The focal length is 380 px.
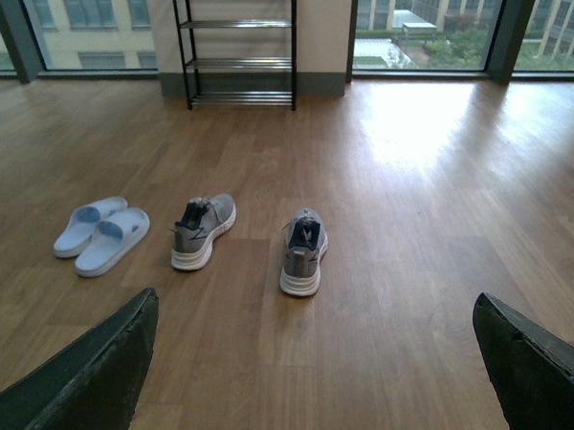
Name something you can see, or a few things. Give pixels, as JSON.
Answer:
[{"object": "black shoe rack", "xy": [241, 45]}]

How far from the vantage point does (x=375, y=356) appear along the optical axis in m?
0.658

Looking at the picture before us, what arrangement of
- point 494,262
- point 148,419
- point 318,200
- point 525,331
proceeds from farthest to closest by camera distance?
1. point 318,200
2. point 494,262
3. point 148,419
4. point 525,331

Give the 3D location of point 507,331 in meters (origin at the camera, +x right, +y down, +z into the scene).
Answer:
(0.049, 0.026, 0.085)

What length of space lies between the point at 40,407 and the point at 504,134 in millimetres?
1729

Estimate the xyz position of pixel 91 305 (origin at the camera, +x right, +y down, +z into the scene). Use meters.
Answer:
(-0.393, 0.182, 0.758)

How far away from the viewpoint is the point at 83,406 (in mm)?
69

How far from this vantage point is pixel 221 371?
0.636 m

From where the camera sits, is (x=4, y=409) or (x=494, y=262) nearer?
(x=4, y=409)

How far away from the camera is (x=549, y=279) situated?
0.811 meters

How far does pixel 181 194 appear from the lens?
1119mm

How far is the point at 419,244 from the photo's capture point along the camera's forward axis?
0.916 meters

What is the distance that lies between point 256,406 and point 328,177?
29.96 inches

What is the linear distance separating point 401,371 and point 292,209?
525 mm

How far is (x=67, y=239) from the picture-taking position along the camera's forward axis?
2.941 feet

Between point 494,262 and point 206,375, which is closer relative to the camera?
point 206,375

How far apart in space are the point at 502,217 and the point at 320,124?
0.813 meters

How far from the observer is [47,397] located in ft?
0.205
